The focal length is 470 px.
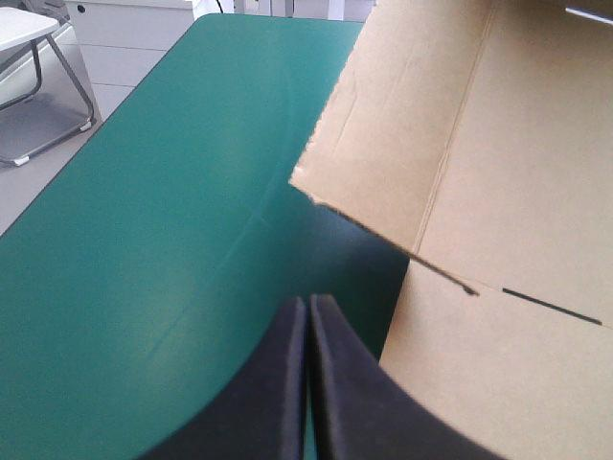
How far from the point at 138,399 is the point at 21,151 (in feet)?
5.250

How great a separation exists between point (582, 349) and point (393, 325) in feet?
0.387

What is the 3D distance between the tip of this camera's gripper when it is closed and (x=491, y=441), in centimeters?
19.6

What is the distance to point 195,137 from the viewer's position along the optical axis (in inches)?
18.72

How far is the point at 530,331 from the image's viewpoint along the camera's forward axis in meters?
0.311

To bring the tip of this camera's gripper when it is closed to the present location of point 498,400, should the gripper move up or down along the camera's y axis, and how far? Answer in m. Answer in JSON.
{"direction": "down", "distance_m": 0.080}

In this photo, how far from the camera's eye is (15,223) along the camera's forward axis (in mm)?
381

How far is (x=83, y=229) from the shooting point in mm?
376

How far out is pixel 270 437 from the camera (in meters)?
0.063

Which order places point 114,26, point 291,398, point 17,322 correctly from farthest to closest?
1. point 114,26
2. point 17,322
3. point 291,398

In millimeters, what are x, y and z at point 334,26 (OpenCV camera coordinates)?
(47, -264, 698)

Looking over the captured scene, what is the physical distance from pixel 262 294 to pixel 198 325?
0.156 feet

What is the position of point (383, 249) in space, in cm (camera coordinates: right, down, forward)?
(6.2, 3.3, 36.4)

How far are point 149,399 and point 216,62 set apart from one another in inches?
17.34

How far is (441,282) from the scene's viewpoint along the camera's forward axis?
0.340 meters

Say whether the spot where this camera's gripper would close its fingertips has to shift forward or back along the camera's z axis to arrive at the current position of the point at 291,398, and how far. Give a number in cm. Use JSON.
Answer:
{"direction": "back", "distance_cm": 4.6}

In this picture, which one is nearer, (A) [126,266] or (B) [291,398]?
(B) [291,398]

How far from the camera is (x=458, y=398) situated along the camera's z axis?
0.907ft

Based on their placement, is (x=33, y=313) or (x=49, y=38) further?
(x=49, y=38)

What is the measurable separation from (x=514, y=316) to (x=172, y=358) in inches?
8.81

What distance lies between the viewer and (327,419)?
6.8cm

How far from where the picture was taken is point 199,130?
48.6 centimetres

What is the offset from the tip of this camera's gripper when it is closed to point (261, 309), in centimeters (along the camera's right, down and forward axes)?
(-3.0, 3.8, 20.1)

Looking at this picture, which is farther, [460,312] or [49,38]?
[49,38]

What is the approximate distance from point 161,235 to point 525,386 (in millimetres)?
272

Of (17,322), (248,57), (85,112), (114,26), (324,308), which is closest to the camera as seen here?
(324,308)

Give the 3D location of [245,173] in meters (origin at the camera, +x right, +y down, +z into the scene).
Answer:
(-0.052, -0.030, 0.433)
